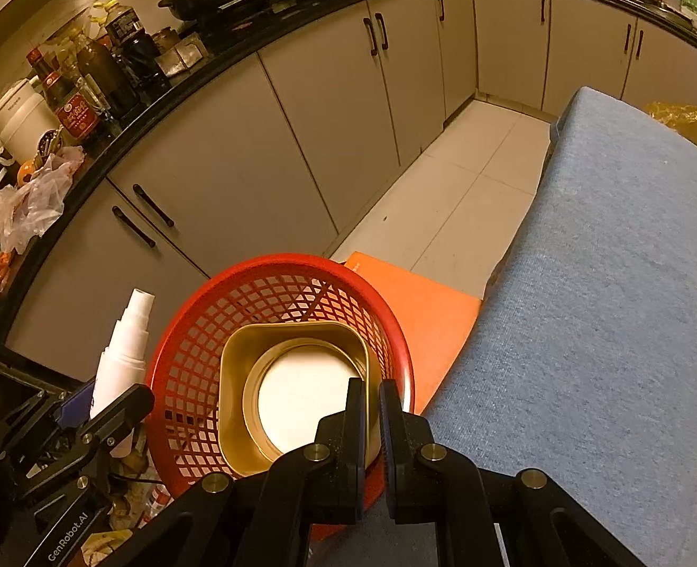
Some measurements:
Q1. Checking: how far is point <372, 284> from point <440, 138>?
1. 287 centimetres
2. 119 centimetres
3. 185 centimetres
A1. 2.

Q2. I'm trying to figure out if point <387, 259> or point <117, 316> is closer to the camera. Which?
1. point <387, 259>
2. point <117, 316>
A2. 2.

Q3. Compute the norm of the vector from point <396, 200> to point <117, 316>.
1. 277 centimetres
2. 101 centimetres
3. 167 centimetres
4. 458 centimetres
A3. 2.

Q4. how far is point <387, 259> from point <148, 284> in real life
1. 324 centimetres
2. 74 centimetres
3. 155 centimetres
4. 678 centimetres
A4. 2.

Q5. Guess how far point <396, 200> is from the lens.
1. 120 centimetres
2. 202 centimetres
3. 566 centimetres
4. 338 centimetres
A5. 1.

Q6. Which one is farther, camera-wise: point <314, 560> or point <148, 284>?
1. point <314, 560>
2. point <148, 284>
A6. 2.

